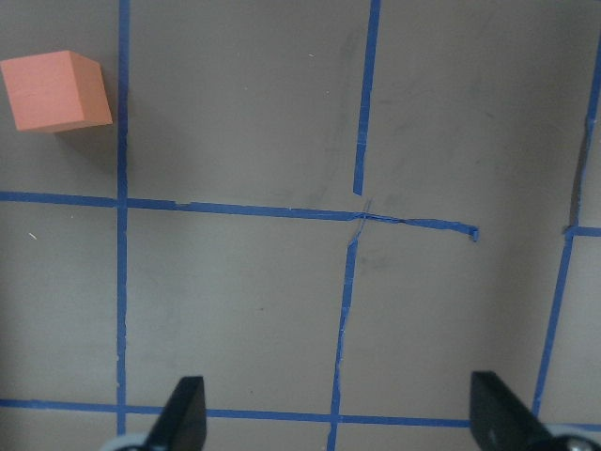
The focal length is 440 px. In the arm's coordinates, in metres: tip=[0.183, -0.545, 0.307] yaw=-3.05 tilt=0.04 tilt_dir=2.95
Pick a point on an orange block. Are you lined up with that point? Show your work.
Orange block: at (57, 94)
Spot straight below the gripper: (304, 247)
Error right in the image ≈ -0.213 m
Error up in the image ≈ 0.152 m
Image right, in the arm's axes = (cos(yaw), sin(yaw)) = (cos(-3.05), sin(-3.05)) = (-0.996, -0.091)
Image up, in the arm's axes = (-sin(yaw), cos(yaw)) = (0.091, -0.996)
Move = error right × image right + error up × image up = -0.213 × (-0.996, -0.091) + 0.152 × (0.091, -0.996) = (0.226, -0.132) m
New position = tip + move = (0.183, -0.545) + (0.226, -0.132) = (0.409, -0.677) m
Distance to move = √(0.226² + (-0.132)²) = 0.262 m
Lined up (within 0.02 m)? 0.262 ≥ 0.02, so no
